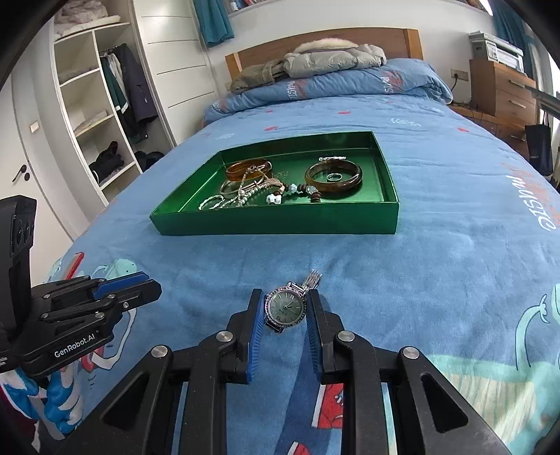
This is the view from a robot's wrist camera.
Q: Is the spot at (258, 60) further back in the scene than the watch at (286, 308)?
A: Yep.
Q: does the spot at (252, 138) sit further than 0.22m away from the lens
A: Yep.
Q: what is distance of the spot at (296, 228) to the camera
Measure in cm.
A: I'd estimate 20cm.
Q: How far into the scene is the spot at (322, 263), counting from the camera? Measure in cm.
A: Its depth is about 18cm.
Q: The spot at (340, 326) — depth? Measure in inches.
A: I'd estimate 3in.
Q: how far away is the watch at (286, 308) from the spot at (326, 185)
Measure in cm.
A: Somewhere around 17cm.
